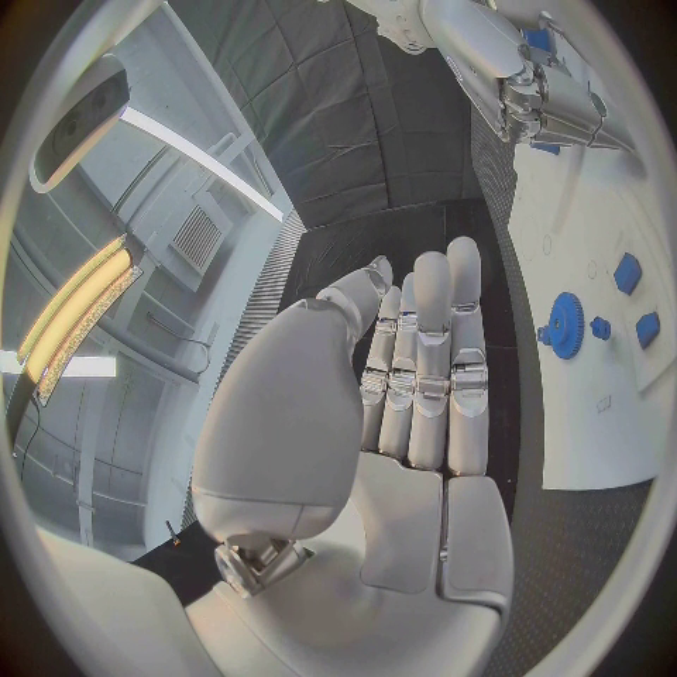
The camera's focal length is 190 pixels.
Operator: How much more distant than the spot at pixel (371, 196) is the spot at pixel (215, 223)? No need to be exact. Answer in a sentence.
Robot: From the camera, the spot at pixel (215, 223) is more distant than the spot at pixel (371, 196) by 11 in.
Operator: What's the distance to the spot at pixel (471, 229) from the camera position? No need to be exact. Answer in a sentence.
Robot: The camera sees the spot at pixel (471, 229) at a depth of 35 in.
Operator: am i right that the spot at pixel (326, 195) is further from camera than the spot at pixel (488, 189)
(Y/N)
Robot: Y
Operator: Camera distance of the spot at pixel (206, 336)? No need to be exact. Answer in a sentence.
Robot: The distance between the camera and the spot at pixel (206, 336) comes out to 57 in.
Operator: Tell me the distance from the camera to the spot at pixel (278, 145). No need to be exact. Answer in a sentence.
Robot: The z-distance from the camera to the spot at pixel (278, 145) is 42 in.
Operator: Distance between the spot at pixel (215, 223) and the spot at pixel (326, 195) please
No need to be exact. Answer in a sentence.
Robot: The Euclidean distance from the spot at pixel (215, 223) to the spot at pixel (326, 195) measures 44 in.
